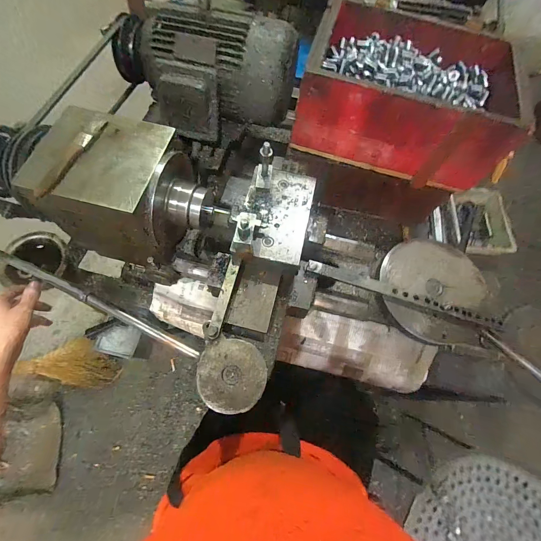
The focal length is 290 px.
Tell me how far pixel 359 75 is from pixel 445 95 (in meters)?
0.16

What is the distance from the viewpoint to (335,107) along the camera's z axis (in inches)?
19.17

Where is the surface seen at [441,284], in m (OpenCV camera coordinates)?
(0.300, 0.025, 0.529)

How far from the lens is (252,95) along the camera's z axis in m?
0.61

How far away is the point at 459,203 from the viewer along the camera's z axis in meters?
0.77

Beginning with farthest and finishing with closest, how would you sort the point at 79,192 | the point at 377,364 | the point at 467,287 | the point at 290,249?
the point at 377,364, the point at 467,287, the point at 290,249, the point at 79,192

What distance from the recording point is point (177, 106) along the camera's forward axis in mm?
584

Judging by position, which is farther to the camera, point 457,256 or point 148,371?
point 148,371

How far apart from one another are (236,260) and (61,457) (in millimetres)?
1255

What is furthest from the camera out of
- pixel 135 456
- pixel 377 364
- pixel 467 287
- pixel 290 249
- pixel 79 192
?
pixel 135 456

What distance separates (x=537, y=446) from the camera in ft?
3.42

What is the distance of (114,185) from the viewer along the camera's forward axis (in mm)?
384

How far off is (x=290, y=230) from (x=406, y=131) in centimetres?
26.5

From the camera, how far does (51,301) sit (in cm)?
126.0

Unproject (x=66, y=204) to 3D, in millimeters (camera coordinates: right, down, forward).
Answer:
(-301, -96, 422)

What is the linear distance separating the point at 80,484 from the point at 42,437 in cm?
23.7

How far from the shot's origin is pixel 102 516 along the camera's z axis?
1070 mm

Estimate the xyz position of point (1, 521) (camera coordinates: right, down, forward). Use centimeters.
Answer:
(-98.5, 91.7, 105.1)

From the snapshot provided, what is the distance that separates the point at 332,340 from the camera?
598 mm

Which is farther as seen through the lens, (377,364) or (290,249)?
(377,364)

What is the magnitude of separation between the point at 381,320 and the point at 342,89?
0.39 metres

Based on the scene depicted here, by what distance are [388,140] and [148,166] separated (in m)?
0.41

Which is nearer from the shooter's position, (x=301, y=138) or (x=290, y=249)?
(x=290, y=249)
